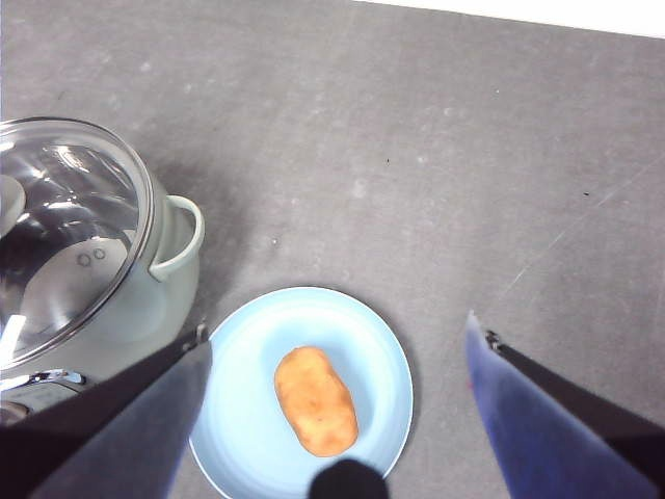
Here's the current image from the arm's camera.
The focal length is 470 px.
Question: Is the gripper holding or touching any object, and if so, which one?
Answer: The gripper does not appear to be holding anything, as its jaws are open.

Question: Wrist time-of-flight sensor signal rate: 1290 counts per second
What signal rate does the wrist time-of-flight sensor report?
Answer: 1290 counts per second

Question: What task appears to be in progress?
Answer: The gripper appears to be positioned to pick up or put down the food item on the plate, although the exact task is not certain.

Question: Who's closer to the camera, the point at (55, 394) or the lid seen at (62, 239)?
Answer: The point at (55, 394).

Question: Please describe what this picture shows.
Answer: An open gripper is positioned above a light blue plate bearing an orange-brown, potato-like item, with a pale pot under a transparent lid to the left on a grey surface.

